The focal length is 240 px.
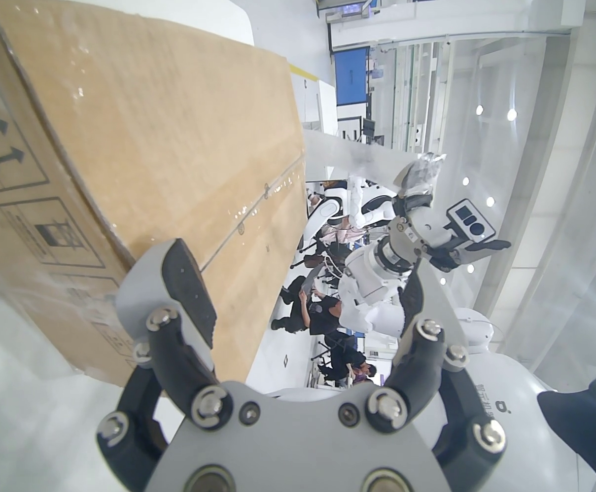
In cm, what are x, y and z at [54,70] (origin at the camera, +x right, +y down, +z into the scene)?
(-7.5, -5.4, 6.5)

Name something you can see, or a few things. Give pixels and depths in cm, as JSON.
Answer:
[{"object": "box", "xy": [149, 135], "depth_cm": 9.9}]

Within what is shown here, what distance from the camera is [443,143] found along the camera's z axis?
18.337 ft

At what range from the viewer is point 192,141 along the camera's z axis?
124 mm

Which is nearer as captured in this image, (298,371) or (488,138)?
(298,371)

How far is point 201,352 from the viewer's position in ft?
0.267

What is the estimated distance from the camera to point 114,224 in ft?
0.280

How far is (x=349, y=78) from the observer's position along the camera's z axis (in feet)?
18.220

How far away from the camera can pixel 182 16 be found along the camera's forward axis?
0.321 m

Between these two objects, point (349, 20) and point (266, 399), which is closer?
point (266, 399)

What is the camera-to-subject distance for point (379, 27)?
4.425 meters

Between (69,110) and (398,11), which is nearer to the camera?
(69,110)

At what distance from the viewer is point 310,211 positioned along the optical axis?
249.0 cm

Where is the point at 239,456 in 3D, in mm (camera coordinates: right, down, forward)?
(-13, 46, 49)

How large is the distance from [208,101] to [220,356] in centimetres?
16.0

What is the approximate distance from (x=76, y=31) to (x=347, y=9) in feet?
20.828

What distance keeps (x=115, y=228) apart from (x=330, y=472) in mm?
100

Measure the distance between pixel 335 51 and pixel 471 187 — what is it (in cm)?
454.2
